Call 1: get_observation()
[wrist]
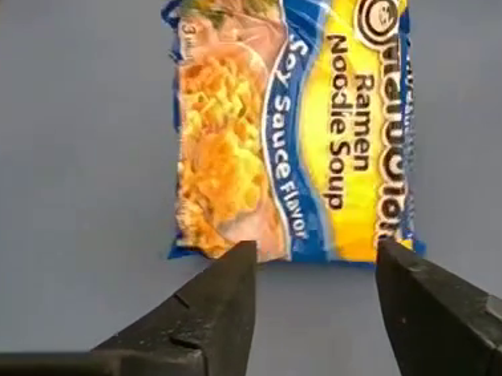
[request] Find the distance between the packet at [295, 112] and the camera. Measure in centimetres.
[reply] around 16.5cm
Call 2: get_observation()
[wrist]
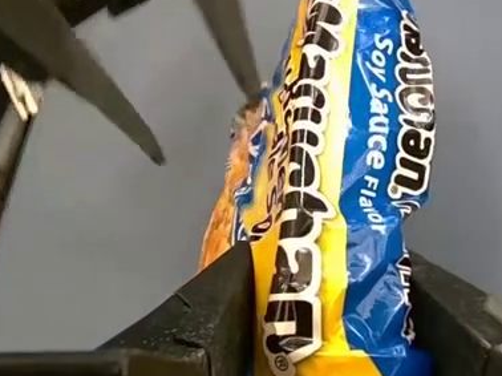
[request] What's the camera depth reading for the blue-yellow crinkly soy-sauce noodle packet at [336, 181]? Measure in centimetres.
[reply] around 8.5cm
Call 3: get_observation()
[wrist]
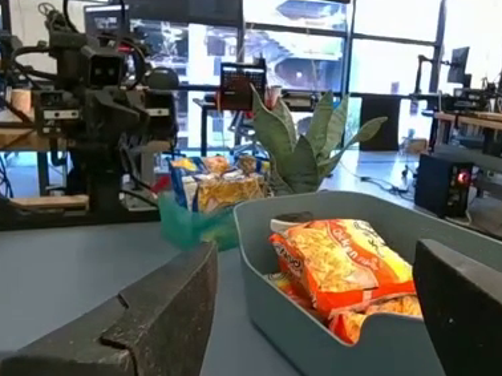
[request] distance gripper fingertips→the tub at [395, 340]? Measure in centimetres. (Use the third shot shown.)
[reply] around 17.2cm
